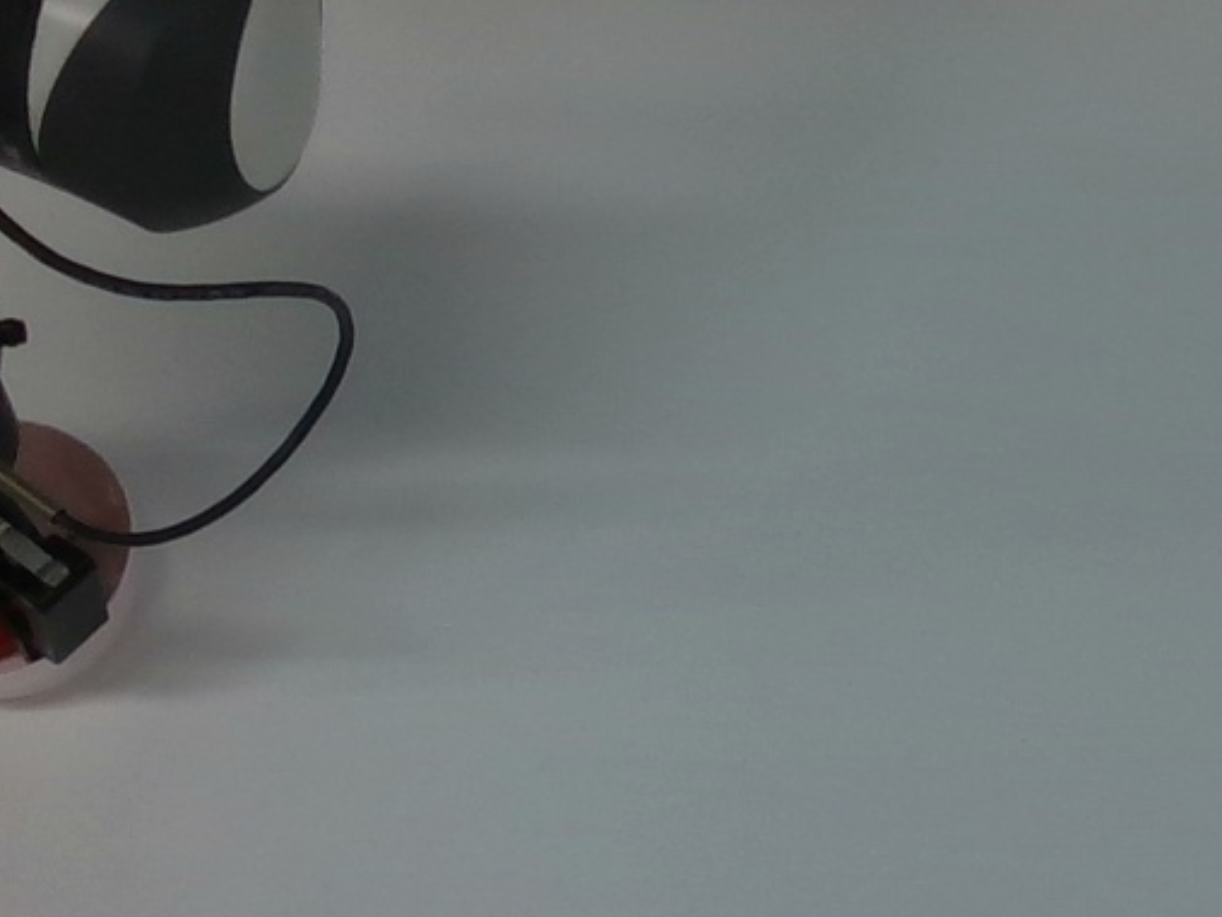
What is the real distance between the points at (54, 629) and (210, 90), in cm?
25.3
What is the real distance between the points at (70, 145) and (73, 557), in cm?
19.1
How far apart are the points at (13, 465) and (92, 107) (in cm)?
18.5
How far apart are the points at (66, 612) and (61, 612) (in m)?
0.004
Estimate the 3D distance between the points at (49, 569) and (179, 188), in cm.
19.1
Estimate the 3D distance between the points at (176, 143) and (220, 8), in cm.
4.2
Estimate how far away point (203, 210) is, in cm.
68.1
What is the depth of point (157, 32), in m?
0.637
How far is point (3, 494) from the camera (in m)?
0.779
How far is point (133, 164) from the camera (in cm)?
65.0
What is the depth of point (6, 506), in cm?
78.2
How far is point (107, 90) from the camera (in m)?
0.640
